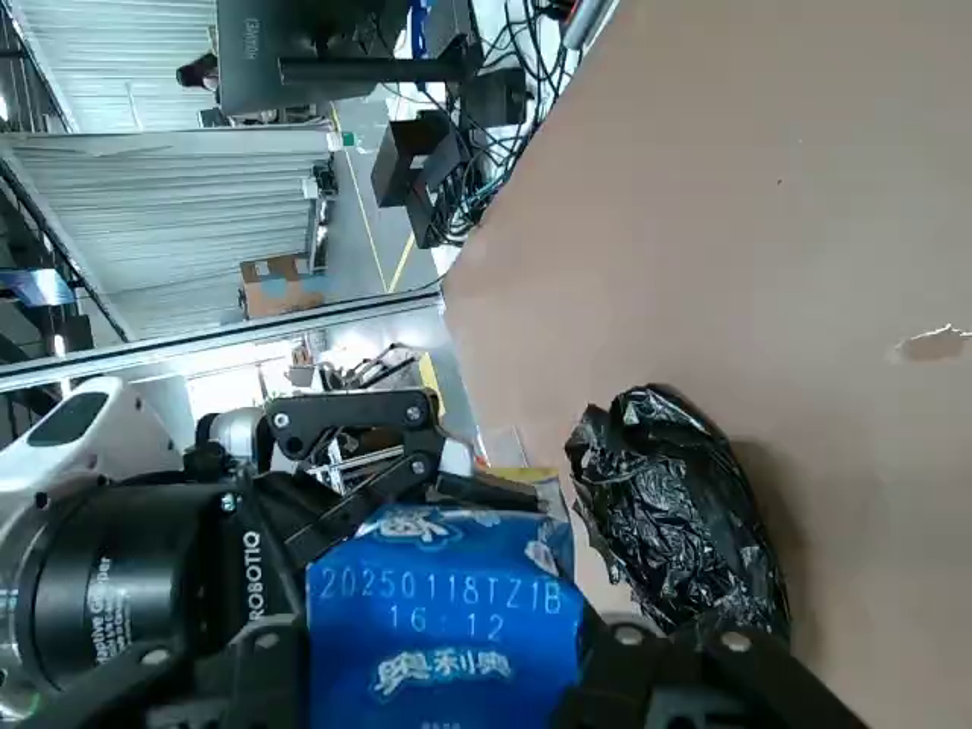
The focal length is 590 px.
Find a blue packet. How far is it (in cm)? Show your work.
Location: (447, 611)
Endpoints: (309, 617), (580, 617)
Size in pixels = 580 - 309 = 271 px
Real size ~ 5.5 cm
Distance = focal length * real size / size in pixels = 590 * 5.5 / 271 = 12.0 cm
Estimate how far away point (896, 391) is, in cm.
48.5
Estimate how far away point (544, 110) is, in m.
0.882
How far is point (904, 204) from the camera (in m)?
0.451
